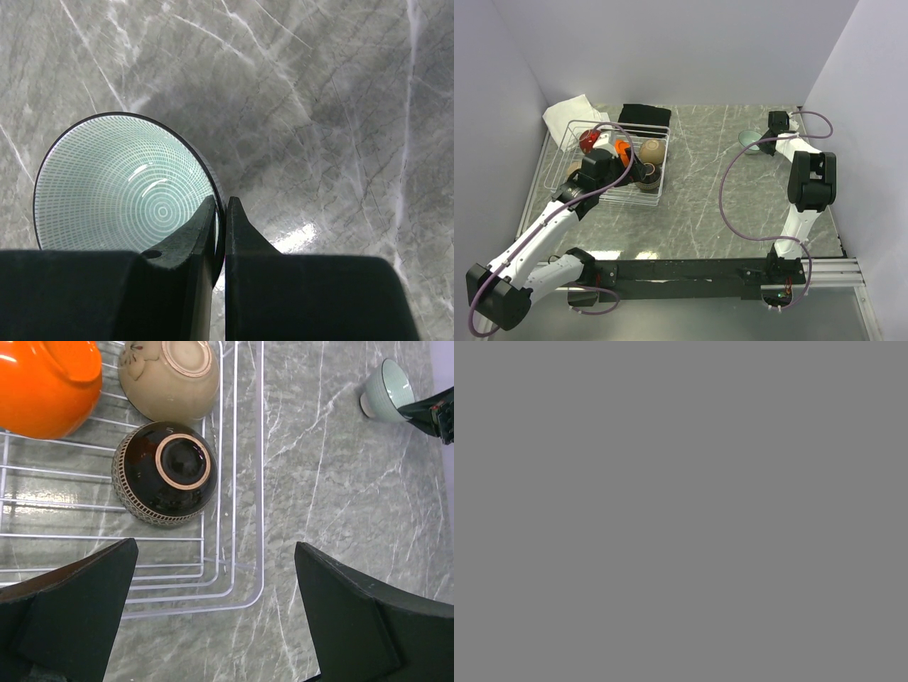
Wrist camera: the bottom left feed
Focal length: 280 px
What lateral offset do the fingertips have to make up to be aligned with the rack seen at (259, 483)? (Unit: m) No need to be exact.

Right by 0.04 m

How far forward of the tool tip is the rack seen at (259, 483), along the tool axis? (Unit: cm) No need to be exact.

Roughly 10 cm

